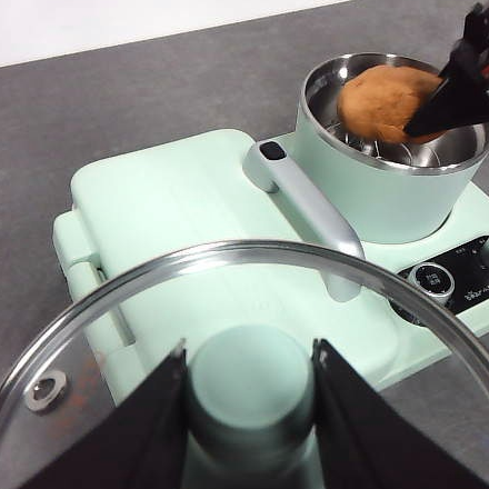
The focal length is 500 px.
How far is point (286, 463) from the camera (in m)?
0.109
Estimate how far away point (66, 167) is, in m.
0.535
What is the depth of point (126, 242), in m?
0.365
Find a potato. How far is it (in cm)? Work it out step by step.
Pixel: (387, 97)
Edges: (337, 103), (420, 105)
Span in pixels = sqrt((420 - 337)^2 + (105 - 103)^2) = 83 px
Actual span ≈ 6.7 cm
Depth = focal length * actual span / span in pixels = 500 * 6.7 / 83 = 40.4 cm
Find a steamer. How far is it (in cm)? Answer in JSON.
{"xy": [387, 195], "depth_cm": 38.1}
